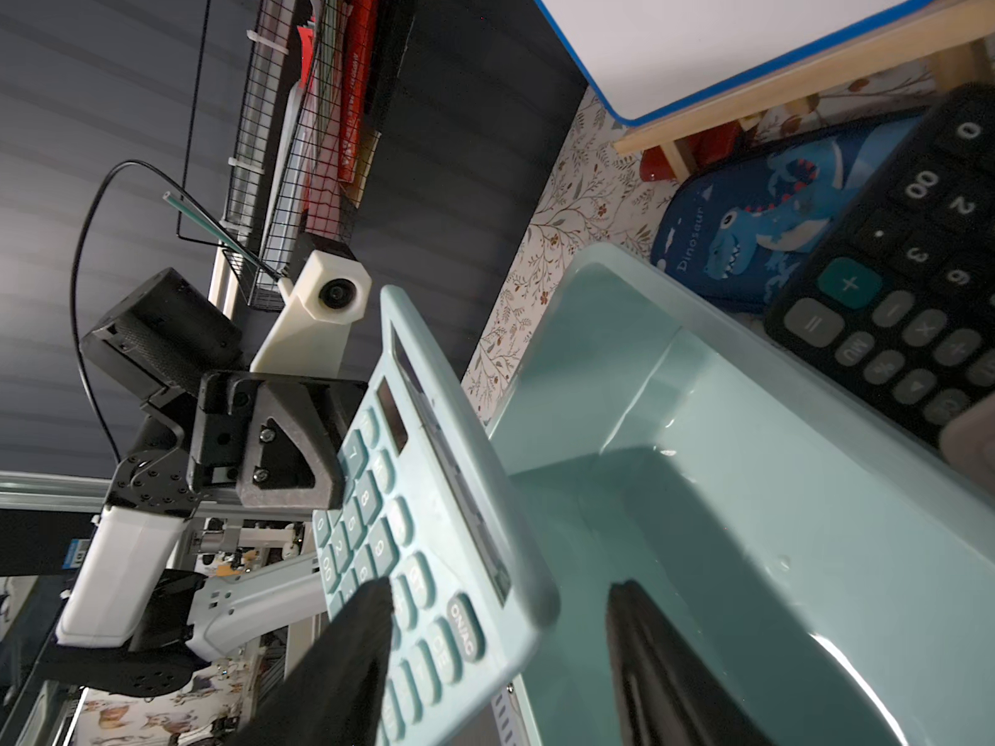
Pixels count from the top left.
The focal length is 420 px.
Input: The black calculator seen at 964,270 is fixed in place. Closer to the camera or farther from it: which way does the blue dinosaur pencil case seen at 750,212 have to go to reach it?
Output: closer
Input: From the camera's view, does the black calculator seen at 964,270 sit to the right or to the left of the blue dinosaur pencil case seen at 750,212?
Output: right
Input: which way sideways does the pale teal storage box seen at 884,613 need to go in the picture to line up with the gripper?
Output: left
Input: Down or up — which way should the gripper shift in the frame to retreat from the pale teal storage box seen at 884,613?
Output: up
